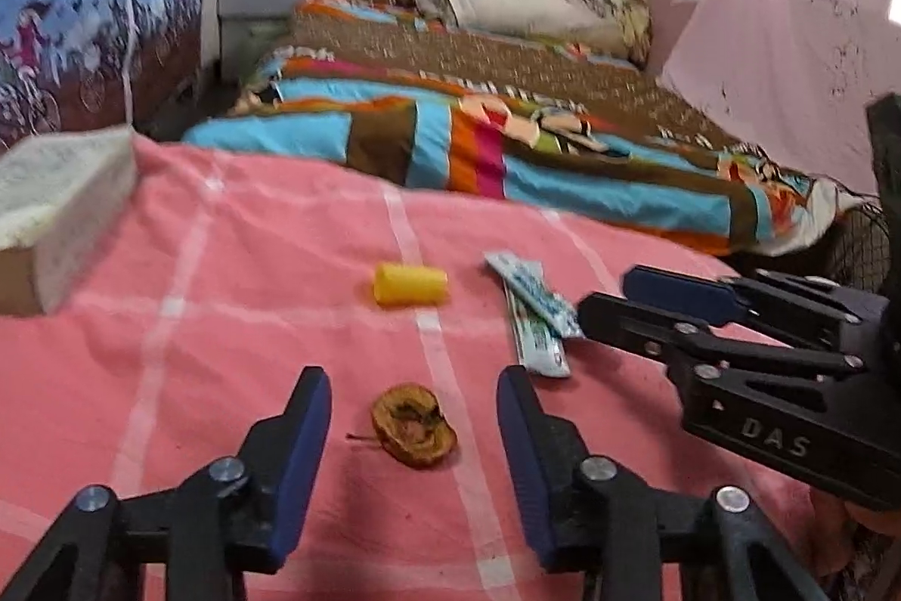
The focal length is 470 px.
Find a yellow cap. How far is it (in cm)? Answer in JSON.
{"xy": [410, 286], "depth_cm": 18.8}
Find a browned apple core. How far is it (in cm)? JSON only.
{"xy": [413, 425], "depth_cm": 14.0}
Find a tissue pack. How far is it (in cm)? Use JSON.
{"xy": [28, 226], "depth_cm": 14.2}
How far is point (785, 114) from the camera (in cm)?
101.3
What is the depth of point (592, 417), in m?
0.156
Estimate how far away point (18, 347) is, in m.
0.130
